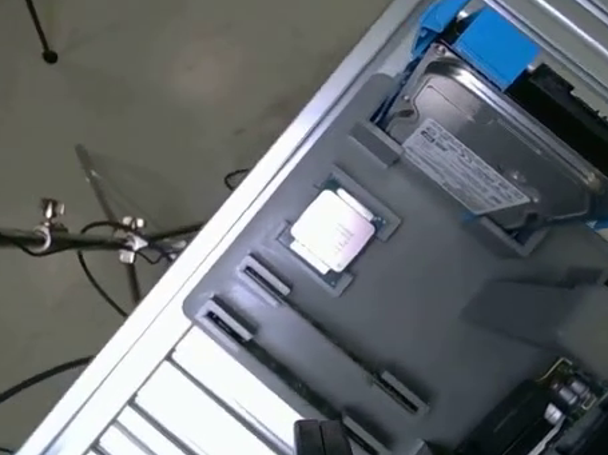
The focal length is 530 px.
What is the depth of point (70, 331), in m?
1.21
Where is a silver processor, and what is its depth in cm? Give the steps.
Pixel: (333, 230)
Opposite edges: (306, 262), (357, 201)
Apparent span = sqrt((357 - 306)^2 + (262 - 201)^2) = 80 px
True span: about 5.0 cm
Distance from the camera = focal length * true span / apparent span = 530 * 5.0 / 80 = 33.1 cm
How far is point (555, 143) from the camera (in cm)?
19.7
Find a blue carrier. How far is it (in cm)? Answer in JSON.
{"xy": [497, 47], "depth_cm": 19.2}
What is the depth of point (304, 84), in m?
1.21
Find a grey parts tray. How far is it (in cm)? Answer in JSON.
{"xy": [479, 312], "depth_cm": 31.8}
